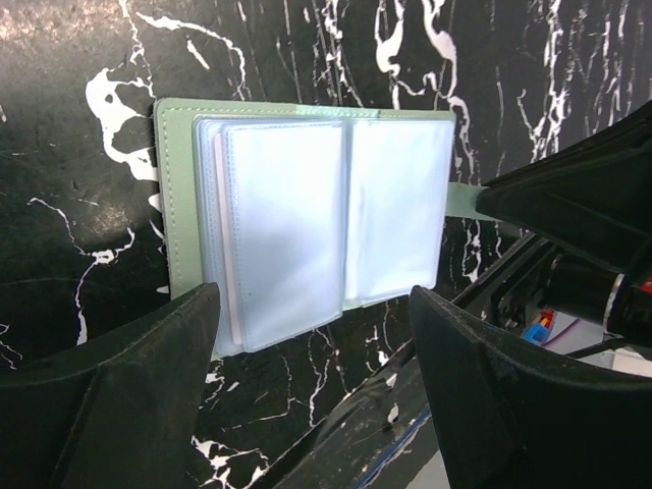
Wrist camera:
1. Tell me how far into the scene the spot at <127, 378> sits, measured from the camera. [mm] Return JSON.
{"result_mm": 78}
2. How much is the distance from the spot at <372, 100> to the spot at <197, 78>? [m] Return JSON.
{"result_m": 0.090}
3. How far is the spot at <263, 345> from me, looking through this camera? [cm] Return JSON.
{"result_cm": 17.5}
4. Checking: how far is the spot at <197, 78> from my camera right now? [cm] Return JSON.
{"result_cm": 14.2}
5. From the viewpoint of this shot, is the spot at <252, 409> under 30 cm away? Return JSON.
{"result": true}
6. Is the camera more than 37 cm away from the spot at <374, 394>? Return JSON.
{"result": false}
